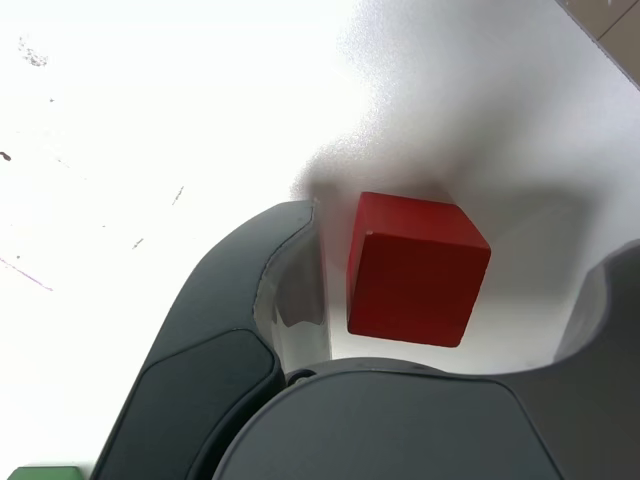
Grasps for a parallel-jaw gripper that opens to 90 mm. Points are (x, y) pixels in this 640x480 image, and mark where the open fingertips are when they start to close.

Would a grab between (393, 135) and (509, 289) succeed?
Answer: No

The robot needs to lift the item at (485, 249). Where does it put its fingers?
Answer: [[300, 222], [495, 284]]

